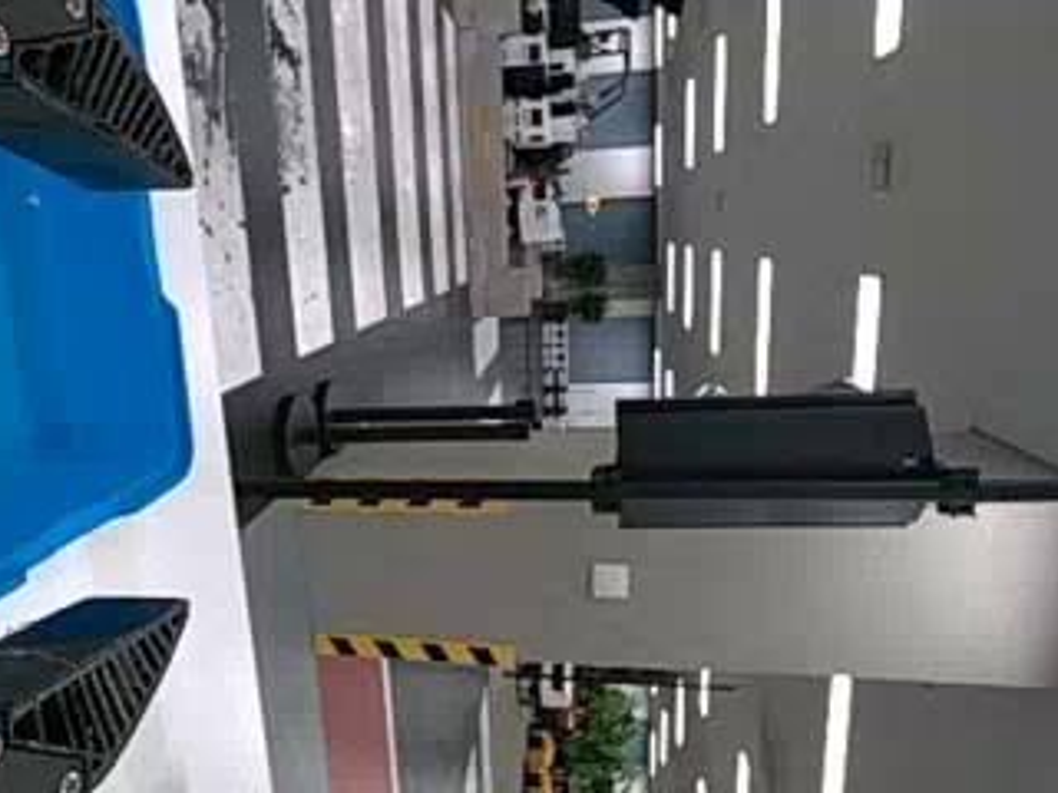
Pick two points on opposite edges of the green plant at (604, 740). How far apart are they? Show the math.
Real size ~ 69.9 cm
Edges: (567, 740), (626, 740)
Apparent size = 626 - 567 = 59 px
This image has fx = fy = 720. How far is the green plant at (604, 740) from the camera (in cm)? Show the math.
Depth = focal length * real size / apparent size = 720 * 69.9 / 59 = 853.0 cm
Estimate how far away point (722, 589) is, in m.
2.492
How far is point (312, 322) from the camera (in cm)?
292.0
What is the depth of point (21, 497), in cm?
40.1
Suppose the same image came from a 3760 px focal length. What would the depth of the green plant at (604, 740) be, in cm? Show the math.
Depth = focal length * real size / apparent size = 3760 * 69.9 / 59 = 4454.6 cm
